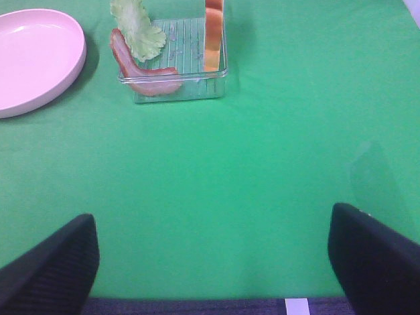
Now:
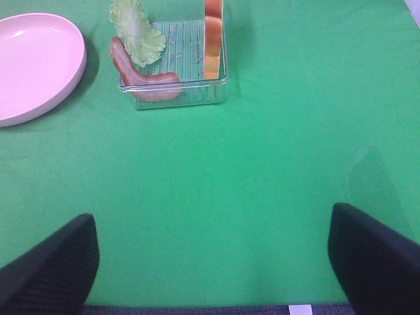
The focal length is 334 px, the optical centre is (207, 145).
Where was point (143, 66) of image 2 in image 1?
[143, 61]
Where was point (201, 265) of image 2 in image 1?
[198, 258]
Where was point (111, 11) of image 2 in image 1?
[112, 4]
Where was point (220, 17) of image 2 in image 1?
[220, 9]
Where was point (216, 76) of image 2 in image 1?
[216, 69]
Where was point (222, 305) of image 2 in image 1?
[220, 298]
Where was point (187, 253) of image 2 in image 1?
[184, 246]
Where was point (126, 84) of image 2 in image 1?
[125, 75]
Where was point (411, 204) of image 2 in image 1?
[412, 198]
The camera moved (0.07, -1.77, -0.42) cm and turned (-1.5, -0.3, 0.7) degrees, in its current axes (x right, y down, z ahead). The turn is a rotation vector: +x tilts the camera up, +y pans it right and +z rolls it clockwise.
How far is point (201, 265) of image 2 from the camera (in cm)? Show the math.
In image 1: (198, 258)
Lens distortion: small
Corrected for the turn = (198, 258) rotated by (1.5, 0.3, -0.7) degrees = (201, 248)
Parallax in y = 248 − 265 = -17 px
Pixels from centre = 248 − 145 = 103 px
Depth = (focal length × move down − pixels from centre × move ahead) / parallax = (334 × (-1.77) − 103 × (-0.42)) / (-17) = (-591.18 − (-43.26)) / (-17) = -547.92 / (-17) = 32.2 cm
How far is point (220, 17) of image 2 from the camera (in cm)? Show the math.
In image 1: (220, 9)
Lens distortion: small
Corrected for the turn = (220, 9) rotated by (1.5, 0.3, -0.7) degrees = (220, -1)
Parallax in y = -1 − 17 = -18 px
Pixels from centre = -1 − 145 = -146 px
Depth = (focal length × move down − pixels from centre × move ahead) / parallax = (334 × (-1.77) − (-146) × (-0.42)) / (-18) = (-591.18 − 61.32) / (-18) = -652.5 / (-18) = 36.2 cm
